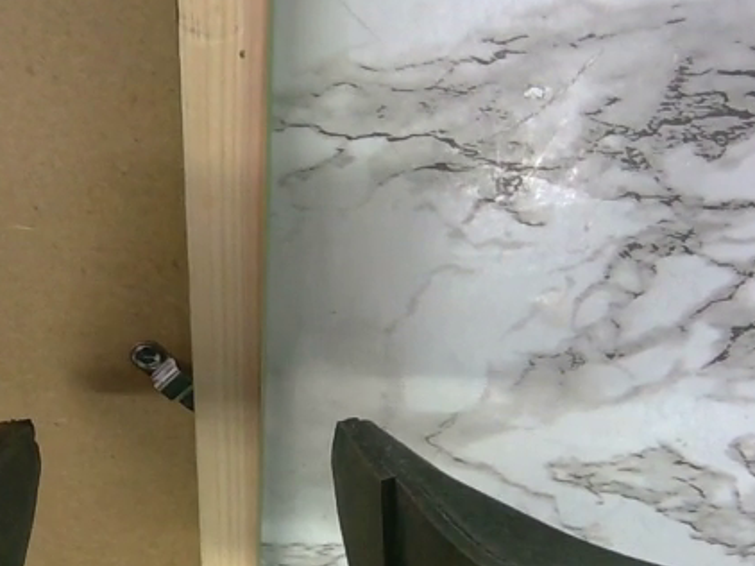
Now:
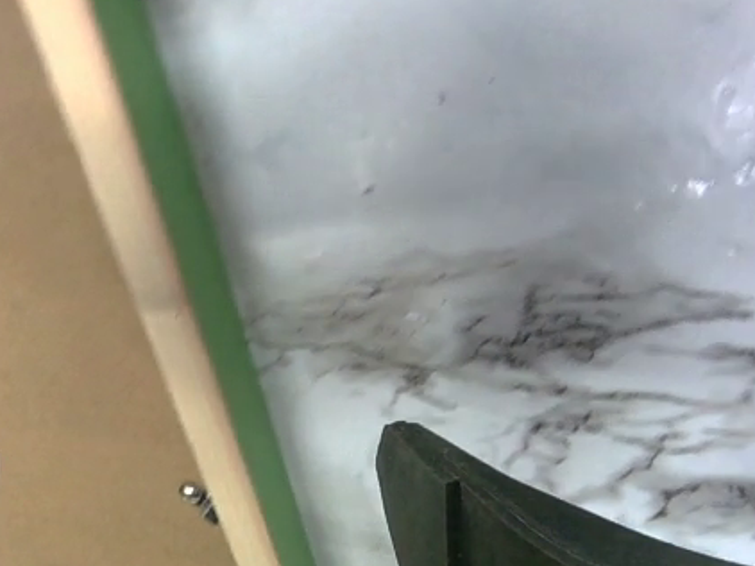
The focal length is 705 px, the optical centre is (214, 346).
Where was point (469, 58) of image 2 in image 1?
out of view
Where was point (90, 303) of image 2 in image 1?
[78, 51]
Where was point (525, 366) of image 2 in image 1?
[643, 166]
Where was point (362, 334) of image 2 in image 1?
[461, 118]
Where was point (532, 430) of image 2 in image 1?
[621, 254]
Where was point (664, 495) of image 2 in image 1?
[732, 332]
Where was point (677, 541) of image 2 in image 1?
[724, 390]
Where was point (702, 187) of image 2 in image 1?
out of view
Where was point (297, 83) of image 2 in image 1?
out of view
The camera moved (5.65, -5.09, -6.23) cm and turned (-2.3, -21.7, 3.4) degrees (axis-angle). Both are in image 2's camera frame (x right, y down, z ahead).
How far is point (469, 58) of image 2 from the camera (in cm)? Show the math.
In image 1: out of view, so can't triangulate
Depth by eye ≈ 12.6 cm
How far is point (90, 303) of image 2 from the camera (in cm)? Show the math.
In image 1: (78, 51)
Lens distortion: small
Without the rotation = (78, 51) rotated by (2.3, 21.7, -3.4) degrees = (330, 19)
Shift in y = 19 - 303 = -284 px
Pixels from centre = 19 - 346 = -327 px
Depth = (focal length * move down - pixels from centre * move ahead) / shift = (705 * (-5.09) - (-327) * (-6.23)) / (-284) = (-3588.45 - 2037.21) / (-284) = -5625.66 / (-284) = 19.8 cm
